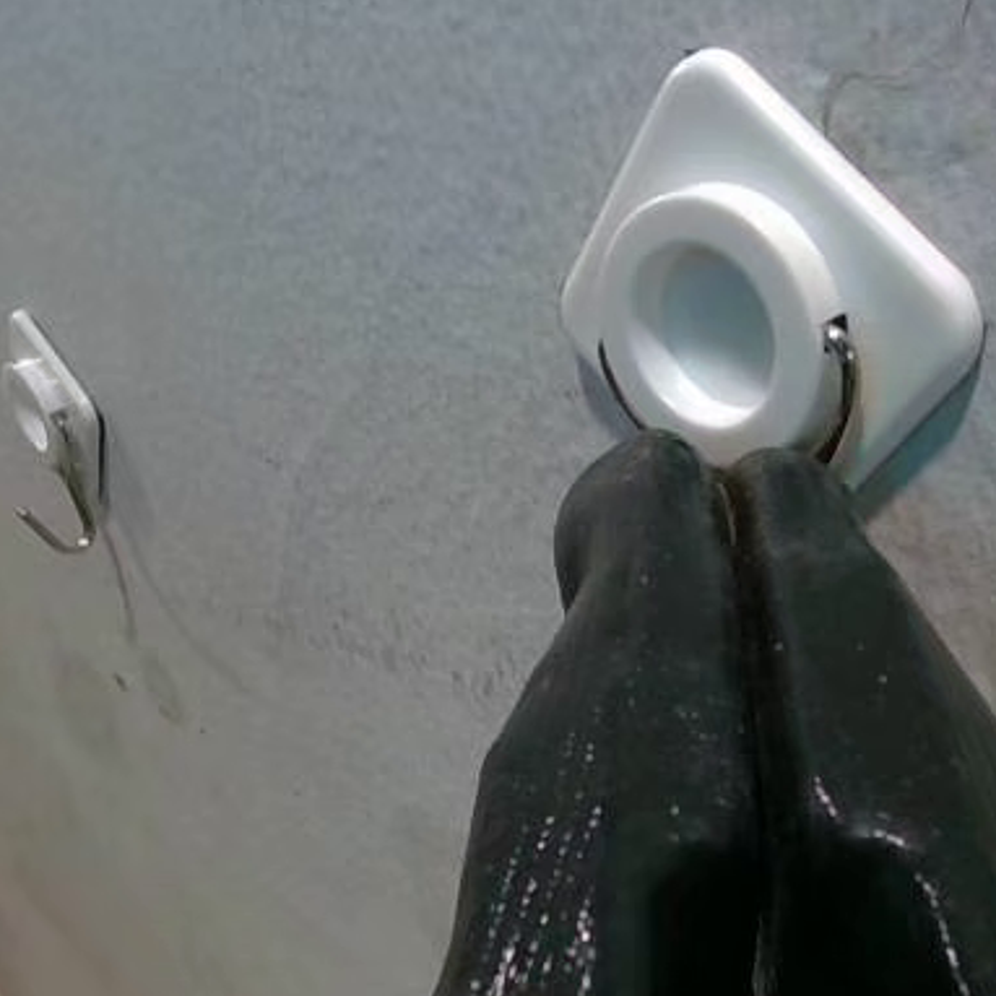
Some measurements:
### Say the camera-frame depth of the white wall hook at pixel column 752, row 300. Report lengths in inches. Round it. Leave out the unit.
5

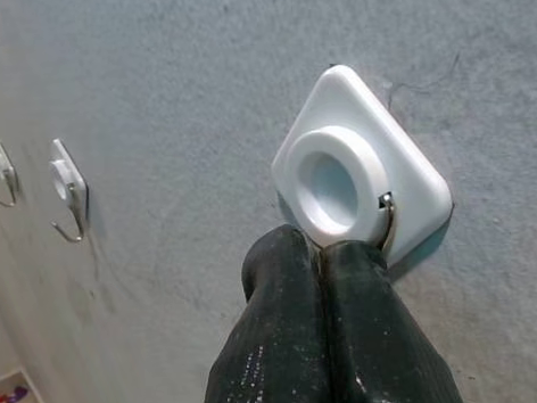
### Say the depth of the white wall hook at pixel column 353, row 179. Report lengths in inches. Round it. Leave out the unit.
5

